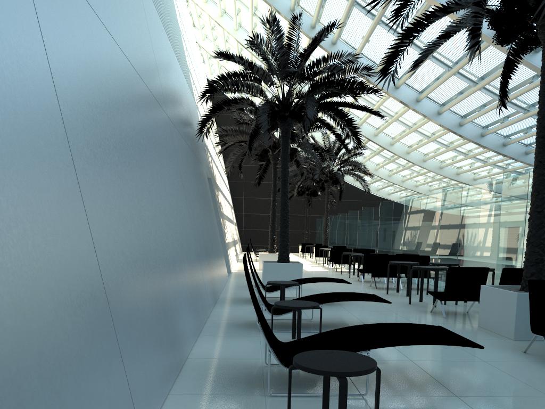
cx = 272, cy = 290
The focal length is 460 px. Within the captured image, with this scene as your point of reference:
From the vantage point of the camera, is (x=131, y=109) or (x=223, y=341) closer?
(x=131, y=109)

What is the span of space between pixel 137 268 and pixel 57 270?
1464mm

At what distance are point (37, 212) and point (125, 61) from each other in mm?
3499

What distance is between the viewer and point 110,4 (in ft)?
15.6

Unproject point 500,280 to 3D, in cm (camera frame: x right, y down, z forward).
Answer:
(388, -18, 789)

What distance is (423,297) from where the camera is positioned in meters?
10.5

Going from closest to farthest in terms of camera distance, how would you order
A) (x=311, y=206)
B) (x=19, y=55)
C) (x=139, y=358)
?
(x=19, y=55) → (x=139, y=358) → (x=311, y=206)

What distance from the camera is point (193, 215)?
8336 millimetres

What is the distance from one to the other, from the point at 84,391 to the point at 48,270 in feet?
1.96

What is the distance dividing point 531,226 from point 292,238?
30377 millimetres

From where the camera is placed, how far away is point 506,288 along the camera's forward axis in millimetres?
6938

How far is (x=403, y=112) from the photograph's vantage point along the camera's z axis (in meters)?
19.3

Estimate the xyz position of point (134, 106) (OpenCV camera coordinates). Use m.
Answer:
(-1.46, -1.96, 4.93)

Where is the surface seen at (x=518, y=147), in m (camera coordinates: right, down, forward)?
(9.55, -5.58, 18.04)

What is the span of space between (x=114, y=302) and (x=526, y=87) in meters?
14.8

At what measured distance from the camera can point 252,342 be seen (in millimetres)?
5807

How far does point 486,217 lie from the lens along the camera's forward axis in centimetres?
1042

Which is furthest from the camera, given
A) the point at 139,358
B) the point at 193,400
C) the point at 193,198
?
the point at 193,198

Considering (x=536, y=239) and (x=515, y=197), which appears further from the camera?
(x=515, y=197)

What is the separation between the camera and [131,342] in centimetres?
314

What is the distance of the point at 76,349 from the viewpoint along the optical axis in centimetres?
224

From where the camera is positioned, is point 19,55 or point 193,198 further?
point 193,198

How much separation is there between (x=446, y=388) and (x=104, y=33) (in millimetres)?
4442
